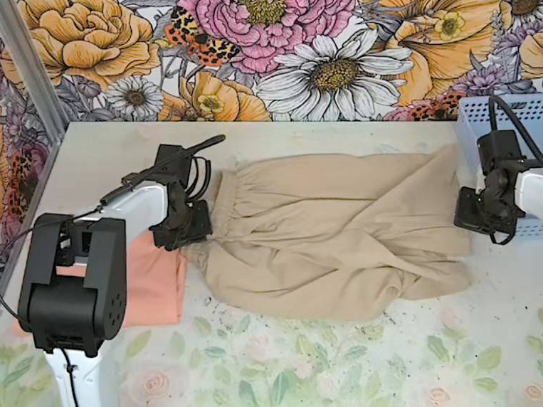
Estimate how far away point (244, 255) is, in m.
0.97
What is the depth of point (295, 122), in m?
1.27
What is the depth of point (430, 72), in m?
1.17
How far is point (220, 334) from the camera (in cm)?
92.3
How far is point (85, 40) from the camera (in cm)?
110.5
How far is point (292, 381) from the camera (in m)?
0.87
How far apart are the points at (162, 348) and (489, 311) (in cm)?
57.2
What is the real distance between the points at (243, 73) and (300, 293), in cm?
50.0
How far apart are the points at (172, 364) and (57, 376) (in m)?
0.33
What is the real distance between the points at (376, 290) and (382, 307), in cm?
3.5
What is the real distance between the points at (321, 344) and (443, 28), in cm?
65.6
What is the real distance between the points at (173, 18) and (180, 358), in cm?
63.8
